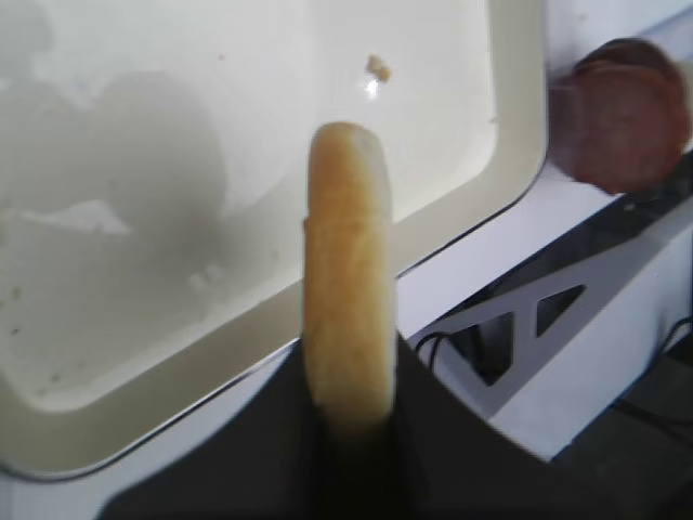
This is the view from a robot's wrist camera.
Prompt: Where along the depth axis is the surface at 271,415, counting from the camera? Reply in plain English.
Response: 7.7 cm from the camera.

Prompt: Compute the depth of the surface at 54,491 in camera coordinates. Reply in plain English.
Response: Maybe 20.6 cm.

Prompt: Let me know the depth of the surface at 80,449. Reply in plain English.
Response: 18.6 cm, roughly.

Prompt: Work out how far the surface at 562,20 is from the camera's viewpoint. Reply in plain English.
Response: Its depth is about 27.2 cm.

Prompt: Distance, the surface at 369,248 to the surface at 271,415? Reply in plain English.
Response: The distance is about 2.8 cm.

